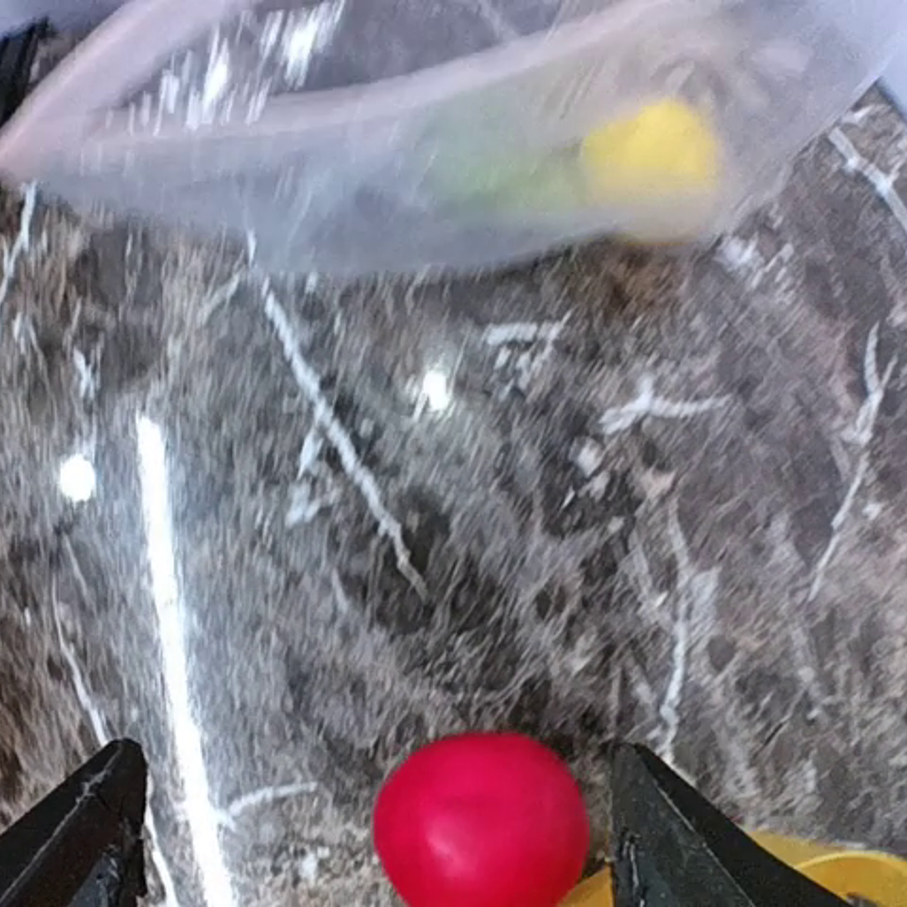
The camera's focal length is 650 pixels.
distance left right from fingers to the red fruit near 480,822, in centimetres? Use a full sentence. The lateral move that lines the hand up with the red fruit near 480,822 is 3.3 centimetres to the right.
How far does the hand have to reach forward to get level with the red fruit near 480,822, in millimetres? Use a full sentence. Moving straight along its axis, the tool tip reaches the level of the red fruit near 480,822 after 53 millimetres.
